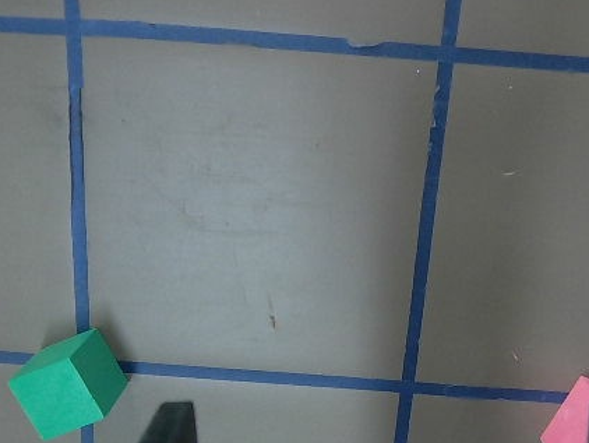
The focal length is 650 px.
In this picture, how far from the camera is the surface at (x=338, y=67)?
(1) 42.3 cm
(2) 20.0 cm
(1)
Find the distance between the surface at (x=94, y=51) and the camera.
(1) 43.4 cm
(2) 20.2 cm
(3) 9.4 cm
(1)
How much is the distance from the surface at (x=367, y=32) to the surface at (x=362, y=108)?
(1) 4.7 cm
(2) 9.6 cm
(1)
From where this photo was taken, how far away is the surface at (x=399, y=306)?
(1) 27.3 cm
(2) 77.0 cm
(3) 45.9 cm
(3)
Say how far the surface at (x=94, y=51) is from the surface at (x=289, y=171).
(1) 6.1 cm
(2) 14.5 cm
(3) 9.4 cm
(2)
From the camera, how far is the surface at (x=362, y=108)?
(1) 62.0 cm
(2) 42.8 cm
(2)
